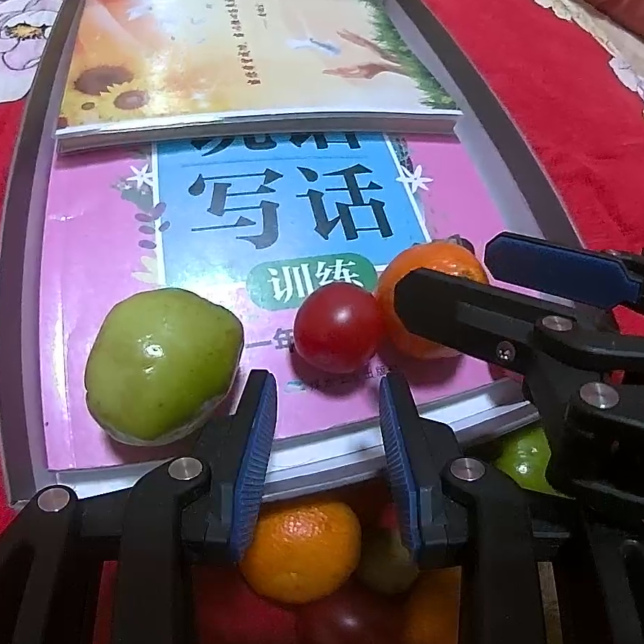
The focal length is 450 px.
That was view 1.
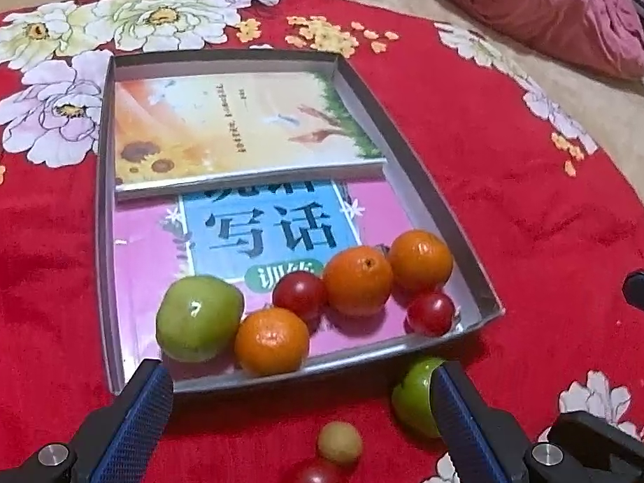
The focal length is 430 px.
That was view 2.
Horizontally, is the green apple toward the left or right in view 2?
left
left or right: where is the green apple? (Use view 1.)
left
